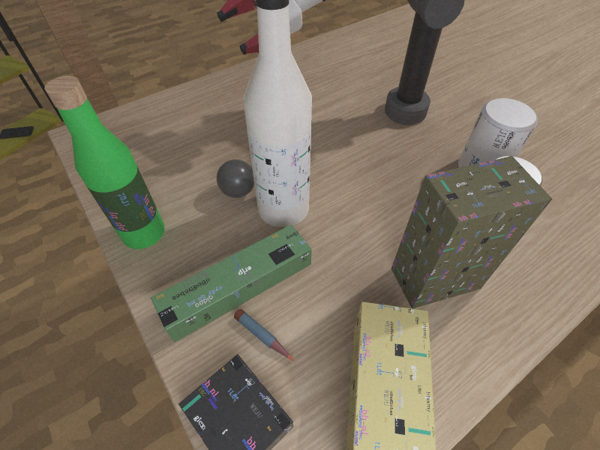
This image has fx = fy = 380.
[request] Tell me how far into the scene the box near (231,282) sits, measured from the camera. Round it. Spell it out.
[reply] forty-four centimetres
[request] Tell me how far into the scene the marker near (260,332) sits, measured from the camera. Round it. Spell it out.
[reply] forty-three centimetres
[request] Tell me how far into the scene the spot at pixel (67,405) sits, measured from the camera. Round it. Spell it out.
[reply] one hundred fifteen centimetres
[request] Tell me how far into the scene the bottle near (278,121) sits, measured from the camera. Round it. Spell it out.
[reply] forty centimetres
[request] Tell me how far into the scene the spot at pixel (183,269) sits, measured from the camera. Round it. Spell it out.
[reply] fifty centimetres
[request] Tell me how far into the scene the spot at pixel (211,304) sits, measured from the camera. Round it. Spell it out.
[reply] forty-three centimetres
